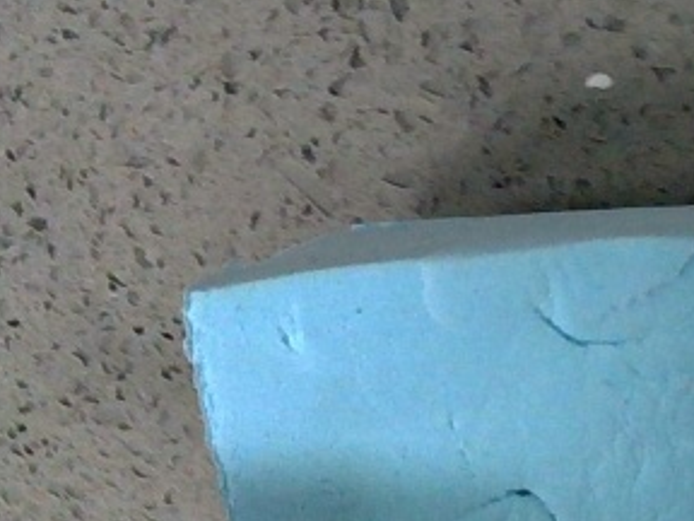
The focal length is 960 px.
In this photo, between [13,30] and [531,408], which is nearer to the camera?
[531,408]

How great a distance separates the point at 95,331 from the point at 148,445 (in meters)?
0.019

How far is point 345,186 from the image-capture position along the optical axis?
138 mm

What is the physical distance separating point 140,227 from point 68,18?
3.3 cm

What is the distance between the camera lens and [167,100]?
0.484ft

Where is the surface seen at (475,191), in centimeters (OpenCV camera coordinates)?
(1.8, -0.9, 13.2)

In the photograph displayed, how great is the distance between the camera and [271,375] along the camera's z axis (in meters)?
0.070

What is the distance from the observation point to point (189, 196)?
5.80 inches

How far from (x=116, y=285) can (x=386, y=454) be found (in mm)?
93

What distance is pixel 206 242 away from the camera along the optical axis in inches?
5.79

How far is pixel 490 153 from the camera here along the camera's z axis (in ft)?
0.429

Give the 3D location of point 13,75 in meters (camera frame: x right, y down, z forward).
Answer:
(-0.050, -0.028, 0.156)

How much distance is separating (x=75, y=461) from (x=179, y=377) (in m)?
0.023

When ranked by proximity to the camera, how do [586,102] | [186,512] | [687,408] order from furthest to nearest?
[186,512]
[586,102]
[687,408]

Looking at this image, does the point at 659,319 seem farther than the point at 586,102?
No

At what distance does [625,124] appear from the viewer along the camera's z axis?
12.4 cm

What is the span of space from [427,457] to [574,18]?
0.079m

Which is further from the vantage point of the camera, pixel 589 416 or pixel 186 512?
pixel 186 512

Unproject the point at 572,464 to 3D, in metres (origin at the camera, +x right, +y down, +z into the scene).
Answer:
(0.016, 0.014, 0.065)

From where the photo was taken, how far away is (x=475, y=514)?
2.62 inches

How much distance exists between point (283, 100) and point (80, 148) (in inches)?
1.32

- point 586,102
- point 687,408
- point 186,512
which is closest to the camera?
point 687,408

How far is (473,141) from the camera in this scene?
131 millimetres
